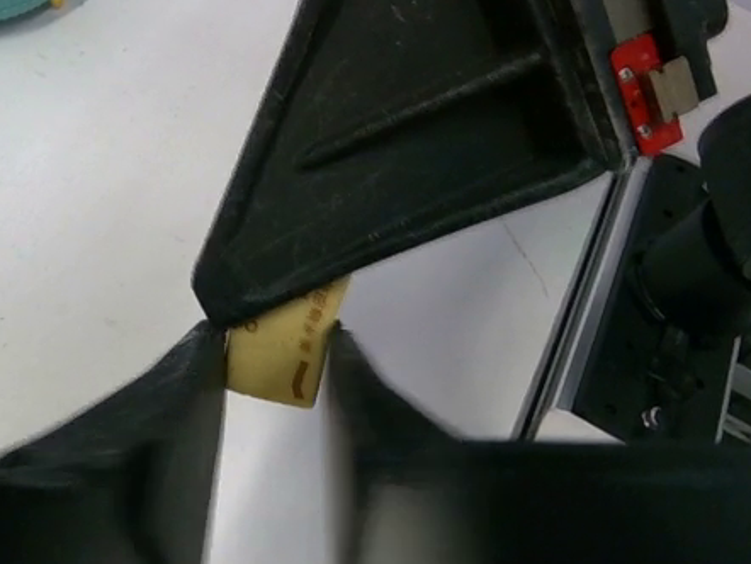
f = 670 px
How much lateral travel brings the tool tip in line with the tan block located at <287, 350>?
Centering the tool tip on the tan block located at <287, 350> calls for a sideways translation of 0.004 m right.
